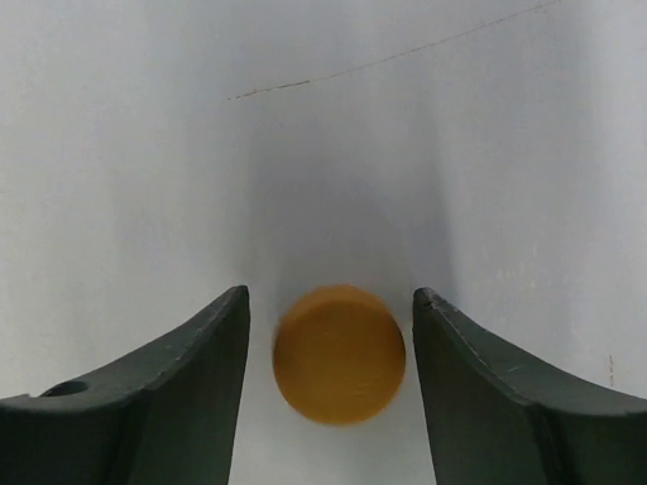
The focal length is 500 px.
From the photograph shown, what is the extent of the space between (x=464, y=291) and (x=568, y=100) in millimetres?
63

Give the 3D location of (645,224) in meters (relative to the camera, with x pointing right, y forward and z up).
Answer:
(0.093, 0.140, 0.005)

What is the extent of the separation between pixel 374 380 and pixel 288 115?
85 millimetres

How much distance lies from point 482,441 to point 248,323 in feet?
0.273

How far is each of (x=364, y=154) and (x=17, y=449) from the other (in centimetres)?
12.2

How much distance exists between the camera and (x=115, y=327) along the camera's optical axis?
16.8 centimetres

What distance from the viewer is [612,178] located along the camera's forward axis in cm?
14.0

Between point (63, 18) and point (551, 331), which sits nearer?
point (551, 331)

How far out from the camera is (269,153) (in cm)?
15.7

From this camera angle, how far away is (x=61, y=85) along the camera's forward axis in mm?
167

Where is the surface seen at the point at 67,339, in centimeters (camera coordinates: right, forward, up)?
(-8.9, 17.2, -3.3)

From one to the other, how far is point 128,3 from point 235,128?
0.182 feet

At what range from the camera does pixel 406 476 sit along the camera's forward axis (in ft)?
0.509

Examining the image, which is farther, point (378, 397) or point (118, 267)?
point (118, 267)

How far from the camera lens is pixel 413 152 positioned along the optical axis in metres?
0.149

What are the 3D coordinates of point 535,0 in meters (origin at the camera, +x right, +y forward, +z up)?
(0.062, 0.141, 0.070)

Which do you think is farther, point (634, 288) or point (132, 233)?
point (132, 233)

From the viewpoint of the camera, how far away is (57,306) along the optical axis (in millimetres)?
172

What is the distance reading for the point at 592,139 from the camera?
0.141 m

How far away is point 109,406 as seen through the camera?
65mm

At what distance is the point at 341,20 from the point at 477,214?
0.072m
